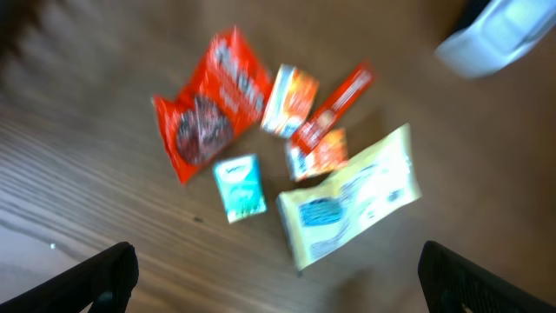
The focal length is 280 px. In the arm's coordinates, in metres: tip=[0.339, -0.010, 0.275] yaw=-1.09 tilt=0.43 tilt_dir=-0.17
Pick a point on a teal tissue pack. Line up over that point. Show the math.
Teal tissue pack: at (236, 170)
Spot straight below the gripper: (218, 158)
Offset right in the image ≈ 0.019 m
Offset up in the image ≈ -0.013 m
Image right, in the arm's axes = (cos(yaw), sin(yaw)) = (cos(-1.09), sin(-1.09)) = (0.462, -0.887)
Image up, in the arm's axes = (-sin(yaw), cos(yaw)) = (0.887, 0.462)
Move = offset right · image right + offset up · image up = 0.019 · (0.462, -0.887) + (-0.013) · (0.887, 0.462) = (-0.003, -0.023) m
Goal = tip + move = (0.339, -0.010) + (-0.003, -0.023) = (0.336, -0.033) m
Length of the move = √((-0.003)² + (-0.023)²) = 0.023 m
Lined up to begin with (within 0.02 m)? 0.023 ≥ 0.02, so no
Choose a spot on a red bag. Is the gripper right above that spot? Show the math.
Red bag: at (217, 108)
Spot straight below the gripper: (218, 158)
Offset right in the image ≈ -0.005 m
Offset up in the image ≈ 0.060 m
Image right, in the arm's axes = (cos(yaw), sin(yaw)) = (cos(-1.09), sin(-1.09)) = (0.462, -0.887)
Image up, in the arm's axes = (-sin(yaw), cos(yaw)) = (0.887, 0.462)
Move = offset right · image right + offset up · image up = -0.005 · (0.462, -0.887) + 0.060 · (0.887, 0.462) = (0.051, 0.032) m
Goal = tip + move = (0.339, -0.010) + (0.051, 0.032) = (0.390, 0.022) m
Length of the move = √(0.051² + 0.032²) = 0.060 m
Lined up (within 0.02 m)? 0.060 ≥ 0.02, so no
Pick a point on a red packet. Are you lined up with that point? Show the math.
Red packet: at (307, 136)
Spot straight below the gripper: (218, 158)
Offset right in the image ≈ 0.108 m
Offset up in the image ≈ 0.029 m
Image right, in the arm's axes = (cos(yaw), sin(yaw)) = (cos(-1.09), sin(-1.09)) = (0.462, -0.887)
Image up, in the arm's axes = (-sin(yaw), cos(yaw)) = (0.887, 0.462)
Move = offset right · image right + offset up · image up = 0.108 · (0.462, -0.887) + 0.029 · (0.887, 0.462) = (0.076, -0.082) m
Goal = tip + move = (0.339, -0.010) + (0.076, -0.082) = (0.415, -0.092) m
Length of the move = √(0.076² + (-0.082)²) = 0.112 m
Lined up (within 0.02 m)? 0.112 ≥ 0.02, so no
